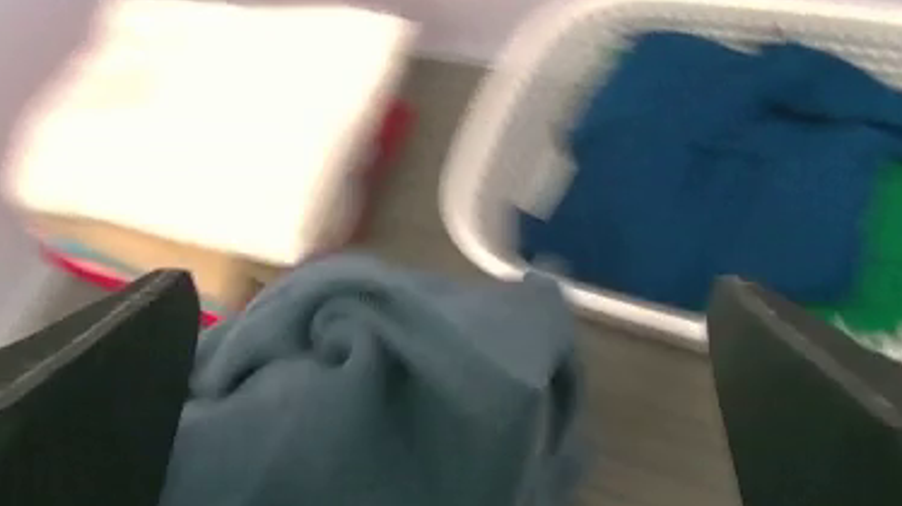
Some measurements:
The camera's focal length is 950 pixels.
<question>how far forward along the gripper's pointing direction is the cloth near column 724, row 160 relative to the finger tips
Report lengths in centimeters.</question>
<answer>Roughly 28.4 cm</answer>
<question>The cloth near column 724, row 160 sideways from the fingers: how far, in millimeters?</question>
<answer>Right 155 mm</answer>
